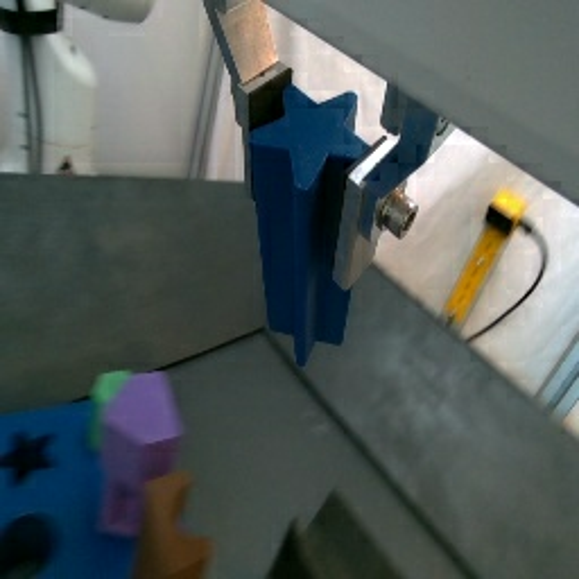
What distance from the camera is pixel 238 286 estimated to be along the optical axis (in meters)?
0.614

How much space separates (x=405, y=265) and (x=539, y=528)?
1.216 ft

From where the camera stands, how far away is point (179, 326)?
52.6 centimetres

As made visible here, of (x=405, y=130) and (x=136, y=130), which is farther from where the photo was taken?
(x=136, y=130)

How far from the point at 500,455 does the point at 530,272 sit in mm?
236

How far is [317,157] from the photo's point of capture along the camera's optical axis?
0.118 m

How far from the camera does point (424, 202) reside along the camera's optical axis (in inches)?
25.89

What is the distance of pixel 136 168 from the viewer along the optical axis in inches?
37.63

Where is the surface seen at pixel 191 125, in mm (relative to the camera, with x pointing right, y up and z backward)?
(-263, 359, -1015)

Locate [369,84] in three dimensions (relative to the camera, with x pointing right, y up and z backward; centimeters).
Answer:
(17.9, 31.9, -72.4)

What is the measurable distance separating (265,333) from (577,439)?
0.475m

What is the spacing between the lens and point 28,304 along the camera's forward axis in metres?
0.390

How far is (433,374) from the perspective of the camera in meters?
0.551

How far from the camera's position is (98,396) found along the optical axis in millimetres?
319

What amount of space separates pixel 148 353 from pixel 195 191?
0.679 feet

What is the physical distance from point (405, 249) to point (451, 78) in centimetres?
65.6

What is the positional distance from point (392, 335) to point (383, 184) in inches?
20.27

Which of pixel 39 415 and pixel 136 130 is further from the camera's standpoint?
pixel 136 130

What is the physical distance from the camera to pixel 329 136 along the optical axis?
0.124 meters

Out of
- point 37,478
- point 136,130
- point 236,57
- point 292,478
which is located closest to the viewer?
point 236,57

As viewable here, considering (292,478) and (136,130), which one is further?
(136,130)

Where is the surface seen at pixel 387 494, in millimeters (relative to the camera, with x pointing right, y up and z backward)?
(150, -217, -503)

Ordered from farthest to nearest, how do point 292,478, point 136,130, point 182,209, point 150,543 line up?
1. point 136,130
2. point 182,209
3. point 292,478
4. point 150,543
